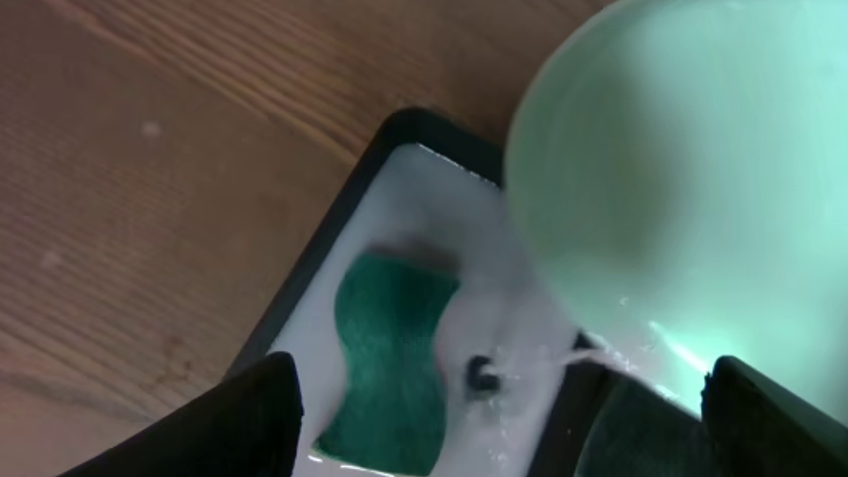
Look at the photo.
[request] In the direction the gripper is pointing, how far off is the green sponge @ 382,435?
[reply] 12.5 cm in the pointing direction.
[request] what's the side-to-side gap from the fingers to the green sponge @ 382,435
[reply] Maybe 6.4 cm left.
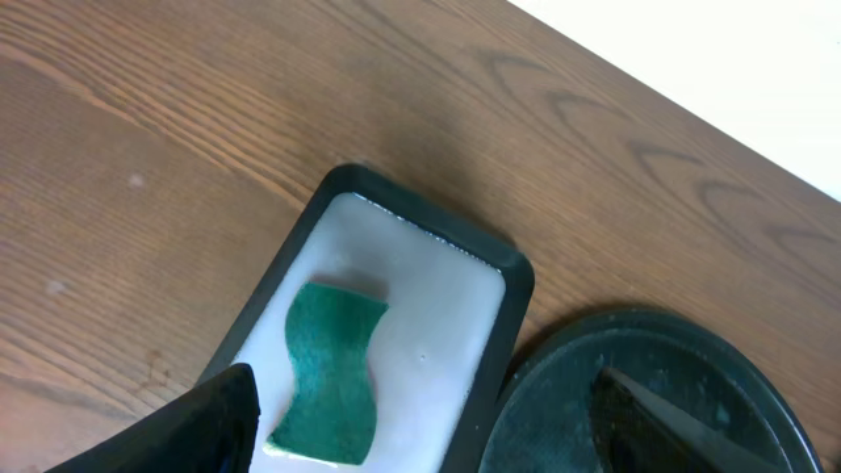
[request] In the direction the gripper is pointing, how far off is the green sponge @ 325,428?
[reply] 12.6 cm in the pointing direction.
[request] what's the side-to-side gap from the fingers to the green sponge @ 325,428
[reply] Maybe 6.4 cm left.
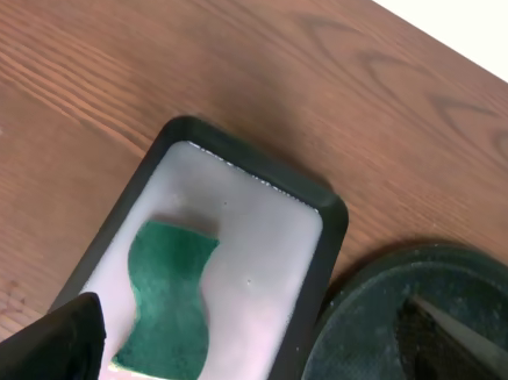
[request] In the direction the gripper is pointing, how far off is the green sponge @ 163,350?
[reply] 12.5 cm in the pointing direction.
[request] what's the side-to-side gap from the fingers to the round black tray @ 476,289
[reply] Maybe 24.0 cm right.
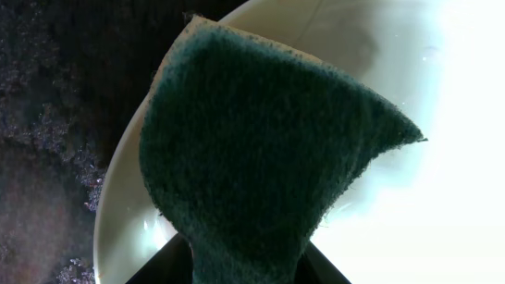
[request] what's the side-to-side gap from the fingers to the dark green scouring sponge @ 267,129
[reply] Maybe 0.7 cm right.
